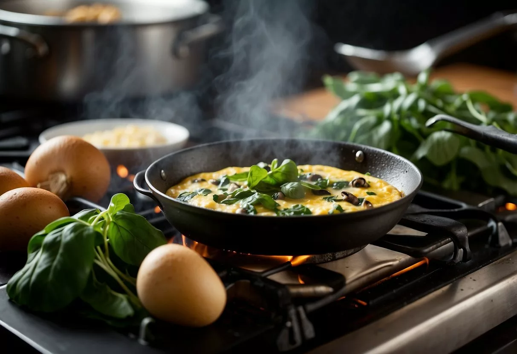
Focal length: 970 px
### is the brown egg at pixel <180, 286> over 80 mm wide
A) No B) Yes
A

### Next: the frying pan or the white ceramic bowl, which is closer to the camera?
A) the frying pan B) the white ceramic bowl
A

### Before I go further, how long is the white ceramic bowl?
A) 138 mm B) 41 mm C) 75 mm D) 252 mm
A

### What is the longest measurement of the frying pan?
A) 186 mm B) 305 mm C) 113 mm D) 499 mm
A

